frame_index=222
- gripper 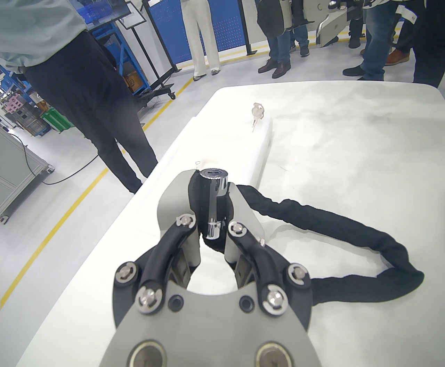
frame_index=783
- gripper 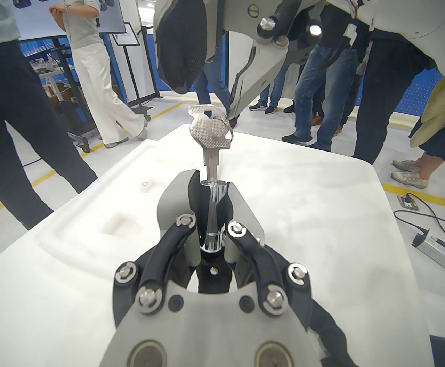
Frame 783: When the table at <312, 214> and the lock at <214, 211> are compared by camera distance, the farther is the table.
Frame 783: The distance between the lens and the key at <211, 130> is 0.103 meters.
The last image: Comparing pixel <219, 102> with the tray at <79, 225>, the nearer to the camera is the tray at <79, 225>.
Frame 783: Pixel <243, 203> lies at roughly 0.102 meters from the camera.
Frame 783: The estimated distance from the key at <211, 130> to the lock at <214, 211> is 0.051 meters.
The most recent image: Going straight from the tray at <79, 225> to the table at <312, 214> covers 0.388 meters.
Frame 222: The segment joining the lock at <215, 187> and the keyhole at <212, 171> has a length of 0.015 meters.
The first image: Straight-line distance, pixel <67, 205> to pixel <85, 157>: 0.879 meters.
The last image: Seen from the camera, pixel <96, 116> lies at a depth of 1.590 meters.
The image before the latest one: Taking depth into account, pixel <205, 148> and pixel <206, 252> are 0.213 meters apart.
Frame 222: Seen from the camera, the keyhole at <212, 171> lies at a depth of 0.115 meters.
